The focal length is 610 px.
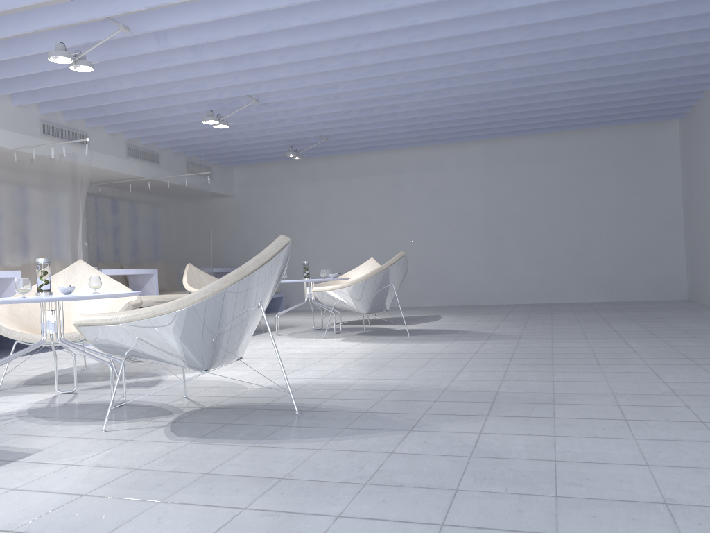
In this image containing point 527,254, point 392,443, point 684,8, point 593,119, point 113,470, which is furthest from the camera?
point 527,254

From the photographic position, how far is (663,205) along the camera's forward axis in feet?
28.5

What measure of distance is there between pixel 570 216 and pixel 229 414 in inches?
298

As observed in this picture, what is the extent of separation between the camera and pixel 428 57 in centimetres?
572

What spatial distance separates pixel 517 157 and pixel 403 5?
17.7ft

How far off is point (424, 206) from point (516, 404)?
288 inches

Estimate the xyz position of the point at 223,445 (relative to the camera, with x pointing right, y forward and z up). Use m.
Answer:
(-0.46, 2.16, -0.63)

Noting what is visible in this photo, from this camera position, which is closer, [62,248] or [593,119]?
[62,248]

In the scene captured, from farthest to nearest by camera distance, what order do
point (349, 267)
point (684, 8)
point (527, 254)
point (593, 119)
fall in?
point (349, 267) > point (527, 254) > point (593, 119) > point (684, 8)

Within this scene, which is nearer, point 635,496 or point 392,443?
point 635,496

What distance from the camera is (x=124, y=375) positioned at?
2962 mm

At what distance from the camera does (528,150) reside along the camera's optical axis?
30.4 ft

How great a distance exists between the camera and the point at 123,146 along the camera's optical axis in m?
7.96

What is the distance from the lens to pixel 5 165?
20.2ft

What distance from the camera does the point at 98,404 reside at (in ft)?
9.75

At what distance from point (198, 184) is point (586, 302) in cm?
566

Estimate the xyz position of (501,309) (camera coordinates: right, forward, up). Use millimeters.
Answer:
(1989, 8341, -578)

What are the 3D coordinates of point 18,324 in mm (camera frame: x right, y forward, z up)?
(-2062, 3767, -355)

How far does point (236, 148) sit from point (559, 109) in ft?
14.9

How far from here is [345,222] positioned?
10137 millimetres

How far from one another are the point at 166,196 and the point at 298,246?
109 inches

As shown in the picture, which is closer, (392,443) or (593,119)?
(392,443)

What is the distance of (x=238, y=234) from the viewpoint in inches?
423
